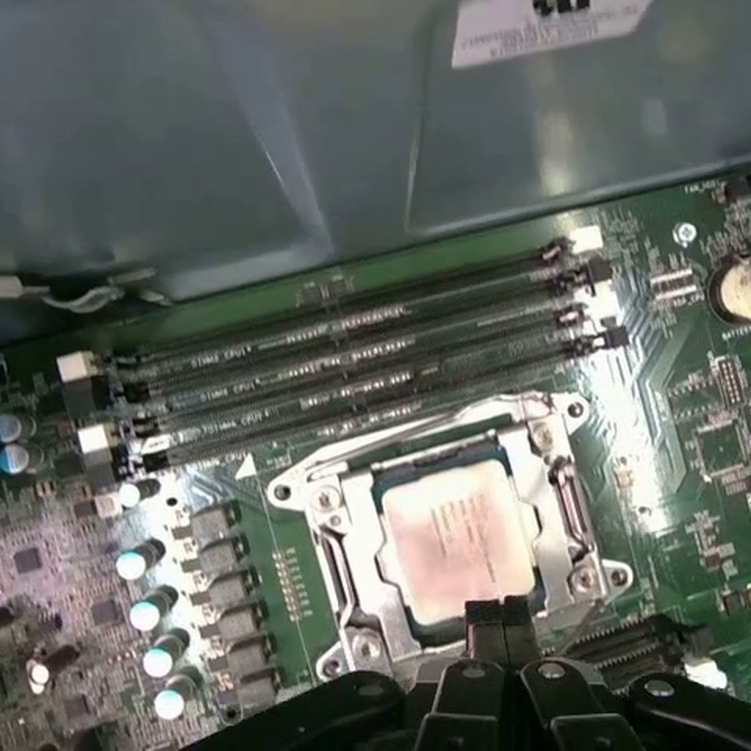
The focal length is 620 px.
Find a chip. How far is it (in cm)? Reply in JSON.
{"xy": [454, 523], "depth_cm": 18.6}
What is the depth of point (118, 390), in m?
0.171
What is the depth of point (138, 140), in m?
0.097
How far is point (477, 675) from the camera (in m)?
0.107
